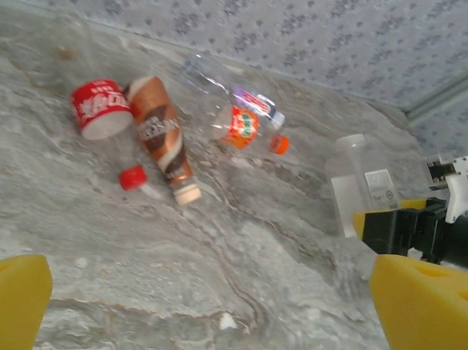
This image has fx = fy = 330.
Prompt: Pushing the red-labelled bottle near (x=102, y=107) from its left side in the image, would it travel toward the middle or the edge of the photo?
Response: the middle

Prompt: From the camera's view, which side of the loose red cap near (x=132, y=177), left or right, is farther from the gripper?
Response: left

